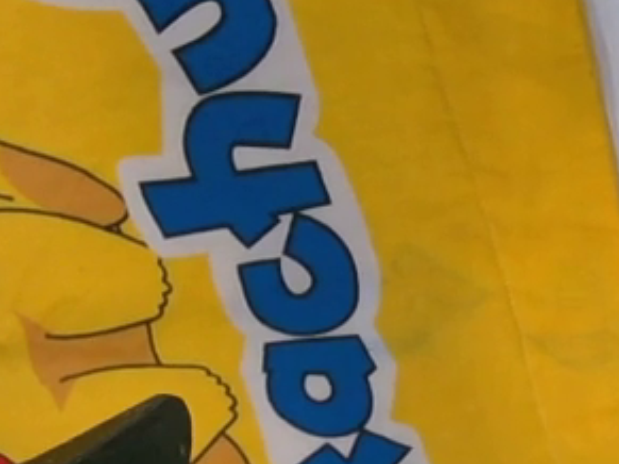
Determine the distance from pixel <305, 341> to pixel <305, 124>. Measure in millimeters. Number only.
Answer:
82
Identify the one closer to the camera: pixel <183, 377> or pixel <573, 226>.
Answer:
pixel <573, 226>
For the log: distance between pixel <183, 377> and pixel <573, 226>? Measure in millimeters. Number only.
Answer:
162
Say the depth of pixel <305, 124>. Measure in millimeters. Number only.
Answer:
283
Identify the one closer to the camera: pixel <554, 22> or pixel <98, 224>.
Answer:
pixel <554, 22>
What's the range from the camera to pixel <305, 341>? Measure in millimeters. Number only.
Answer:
313
